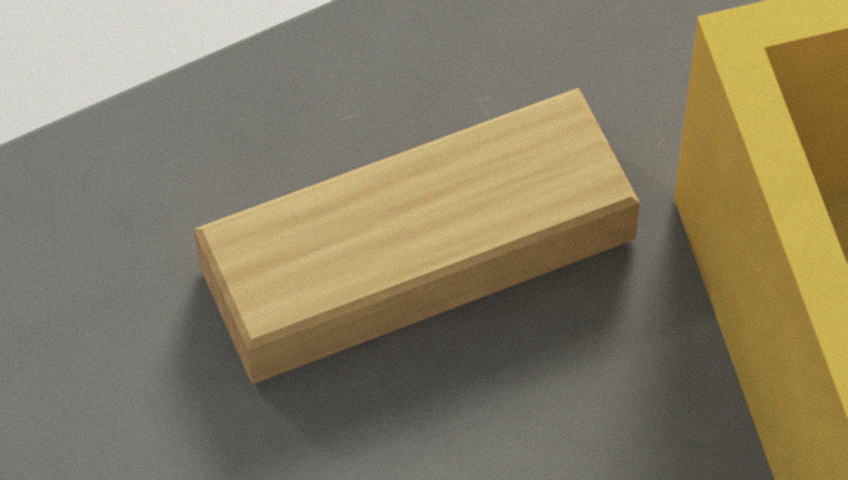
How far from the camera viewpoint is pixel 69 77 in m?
1.453

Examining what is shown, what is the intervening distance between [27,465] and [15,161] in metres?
0.077

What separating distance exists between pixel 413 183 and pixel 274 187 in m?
0.039

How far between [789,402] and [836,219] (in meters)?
0.073

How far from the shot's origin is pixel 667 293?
0.690 meters

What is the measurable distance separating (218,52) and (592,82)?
8.8cm

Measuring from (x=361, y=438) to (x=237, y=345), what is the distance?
0.034m

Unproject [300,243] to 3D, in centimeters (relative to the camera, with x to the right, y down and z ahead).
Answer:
(-2.7, 0.1, 67.4)

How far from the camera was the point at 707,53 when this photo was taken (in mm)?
635

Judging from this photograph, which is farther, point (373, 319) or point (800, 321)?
point (373, 319)

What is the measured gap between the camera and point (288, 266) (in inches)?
26.44

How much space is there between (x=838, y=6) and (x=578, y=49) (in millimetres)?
98

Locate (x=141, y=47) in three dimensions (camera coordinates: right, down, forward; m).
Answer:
(-0.134, -0.091, 1.461)

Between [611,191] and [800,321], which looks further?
[611,191]

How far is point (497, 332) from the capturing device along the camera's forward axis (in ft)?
2.248

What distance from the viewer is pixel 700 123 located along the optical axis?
2.155 ft

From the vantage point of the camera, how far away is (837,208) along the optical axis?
69.7 centimetres

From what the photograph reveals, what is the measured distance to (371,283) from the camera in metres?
0.669

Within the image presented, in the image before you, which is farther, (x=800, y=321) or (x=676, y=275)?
(x=676, y=275)

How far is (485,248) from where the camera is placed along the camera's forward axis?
673 mm

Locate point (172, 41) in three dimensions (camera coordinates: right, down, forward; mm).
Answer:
(-120, -94, 1463)
